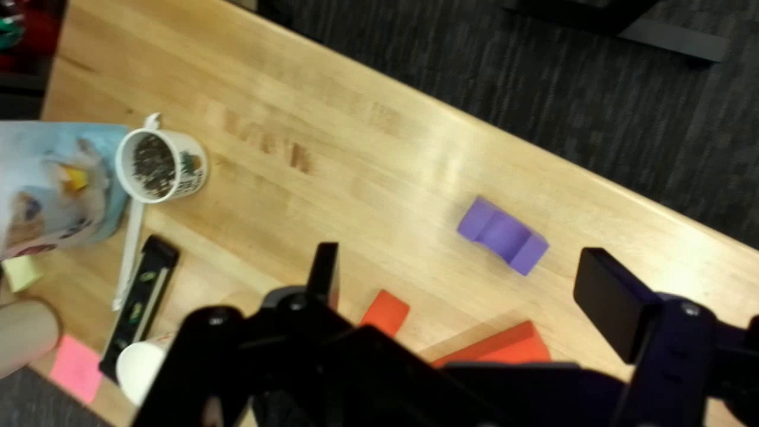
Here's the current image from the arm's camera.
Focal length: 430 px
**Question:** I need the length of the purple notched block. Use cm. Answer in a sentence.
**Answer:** At full length, the purple notched block measures close to 7.7 centimeters.

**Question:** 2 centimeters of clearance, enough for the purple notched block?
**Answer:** No.

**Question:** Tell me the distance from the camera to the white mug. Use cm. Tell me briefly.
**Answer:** The camera depth at the white mug is 47.2 centimeters.

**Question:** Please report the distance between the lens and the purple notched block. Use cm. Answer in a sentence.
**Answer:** By my estimate, the purple notched block is 41.7 centimeters from the camera.

